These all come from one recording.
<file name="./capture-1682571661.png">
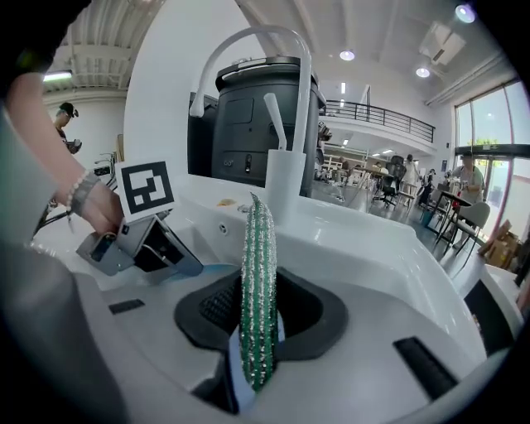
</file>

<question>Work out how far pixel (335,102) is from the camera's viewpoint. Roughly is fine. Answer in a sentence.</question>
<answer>From the lens, pixel (335,102) is about 372 centimeters away.</answer>
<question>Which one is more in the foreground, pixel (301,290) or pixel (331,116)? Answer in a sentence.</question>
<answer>Between pixel (331,116) and pixel (301,290), the nearer to the camera turns out to be pixel (301,290).</answer>
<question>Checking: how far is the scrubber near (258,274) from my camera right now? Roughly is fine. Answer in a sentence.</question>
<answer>Measured from the camera, the scrubber near (258,274) is 8 centimeters away.</answer>
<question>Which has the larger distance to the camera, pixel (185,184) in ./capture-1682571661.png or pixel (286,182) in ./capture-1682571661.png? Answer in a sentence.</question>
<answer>Measured from the camera, the farther of pixel (185,184) in ./capture-1682571661.png and pixel (286,182) in ./capture-1682571661.png is pixel (185,184) in ./capture-1682571661.png.</answer>
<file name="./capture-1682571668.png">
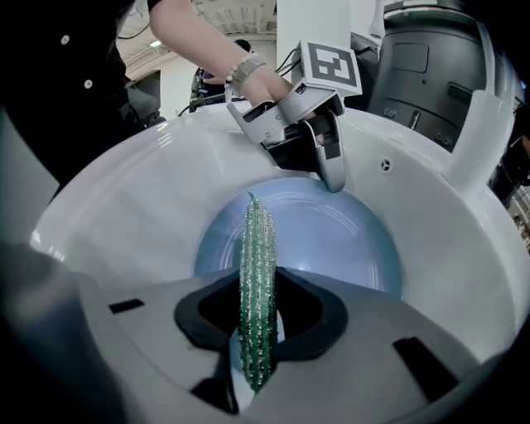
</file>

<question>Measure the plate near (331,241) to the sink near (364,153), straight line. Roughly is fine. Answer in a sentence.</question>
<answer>The estimated distance from the sink near (364,153) to the plate near (331,241) is 17 centimeters.</answer>
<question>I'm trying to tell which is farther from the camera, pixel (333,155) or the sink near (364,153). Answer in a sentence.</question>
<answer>Between pixel (333,155) and the sink near (364,153), the greater distance from the camera belongs to the sink near (364,153).</answer>
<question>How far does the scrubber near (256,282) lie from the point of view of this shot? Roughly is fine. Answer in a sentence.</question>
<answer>Judging by eye, the scrubber near (256,282) is 7 centimeters from the camera.</answer>
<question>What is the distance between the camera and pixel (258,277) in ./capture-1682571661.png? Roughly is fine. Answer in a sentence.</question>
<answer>Relative to the camera, pixel (258,277) in ./capture-1682571661.png sits at a depth of 7 centimeters.</answer>
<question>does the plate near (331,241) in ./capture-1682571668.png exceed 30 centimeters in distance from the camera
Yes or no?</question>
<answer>No</answer>
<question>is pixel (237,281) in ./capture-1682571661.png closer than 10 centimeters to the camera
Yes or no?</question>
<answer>Yes</answer>
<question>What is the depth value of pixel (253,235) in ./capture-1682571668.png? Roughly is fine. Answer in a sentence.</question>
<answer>Judging by eye, pixel (253,235) in ./capture-1682571668.png is 9 centimeters from the camera.</answer>
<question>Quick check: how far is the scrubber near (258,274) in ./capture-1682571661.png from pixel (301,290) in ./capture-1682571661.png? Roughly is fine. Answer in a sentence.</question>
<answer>Between the scrubber near (258,274) in ./capture-1682571661.png and pixel (301,290) in ./capture-1682571661.png, the distance is 3 centimeters.</answer>
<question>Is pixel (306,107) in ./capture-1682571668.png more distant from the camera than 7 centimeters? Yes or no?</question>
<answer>Yes</answer>
